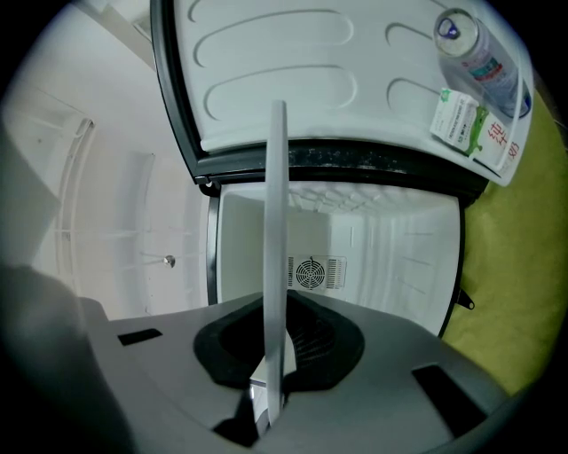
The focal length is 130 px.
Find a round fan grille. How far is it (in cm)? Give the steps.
Location: (311, 273)
Endpoints: (296, 274), (324, 274)
Span in the image = 324 - 296 = 28 px
True span ≈ 7.6 cm
Depth = focal length · true span / span in the image = 130 · 7.6 / 28 = 35.3 cm
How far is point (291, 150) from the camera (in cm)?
11.0
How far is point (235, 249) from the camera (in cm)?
22.0
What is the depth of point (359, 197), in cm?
18.5
